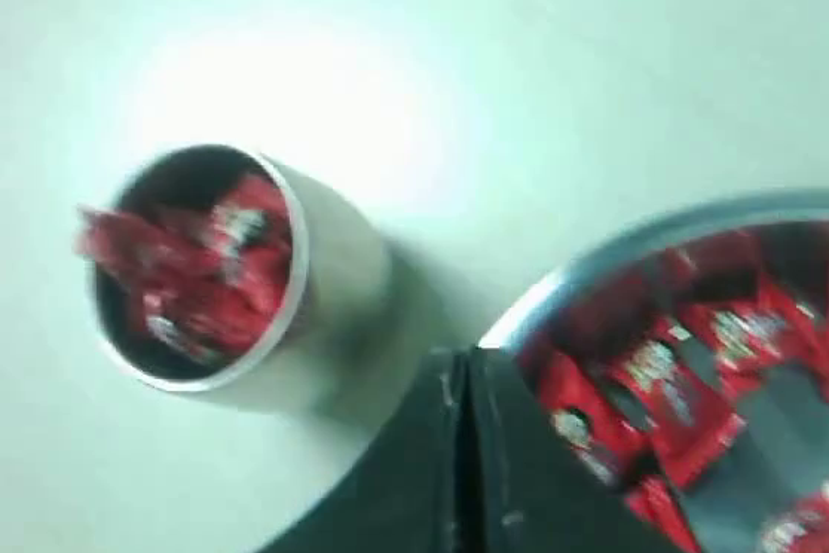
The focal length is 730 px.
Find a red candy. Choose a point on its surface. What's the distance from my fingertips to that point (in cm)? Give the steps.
Where the fingertips would meet: pixel (469, 400), depth ≈ 12.0 cm
Red candy: pixel (605, 443), depth ≈ 21.0 cm
Ahead = object depth - fingertip depth = 21.0 - 12.0 = 9.0 cm
Right of the fingertips ≈ 3.8 cm
Down from the fingertips ≈ 3.6 cm
Total distance = √(ahead² + right² + down²) = √(9.0² + 3.8² + 3.6²) = 10.4 cm
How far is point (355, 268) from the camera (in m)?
0.225
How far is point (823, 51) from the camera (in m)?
0.241
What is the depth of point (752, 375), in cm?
21.0
